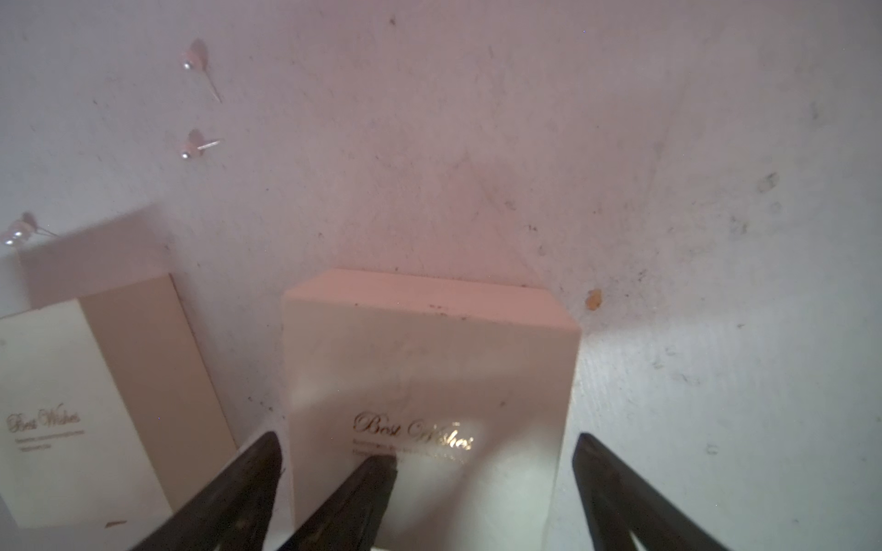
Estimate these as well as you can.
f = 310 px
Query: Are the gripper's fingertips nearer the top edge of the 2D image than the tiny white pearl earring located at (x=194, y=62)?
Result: No
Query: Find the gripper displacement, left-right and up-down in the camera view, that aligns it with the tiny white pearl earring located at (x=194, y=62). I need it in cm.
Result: Left 9.1 centimetres, up 10.3 centimetres
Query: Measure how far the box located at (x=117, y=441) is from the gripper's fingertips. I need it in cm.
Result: 13.2 centimetres
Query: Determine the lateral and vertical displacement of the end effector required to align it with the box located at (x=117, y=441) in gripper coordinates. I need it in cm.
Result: Left 12.8 centimetres, down 2.6 centimetres
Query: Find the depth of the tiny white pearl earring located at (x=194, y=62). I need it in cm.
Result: 11.9 centimetres
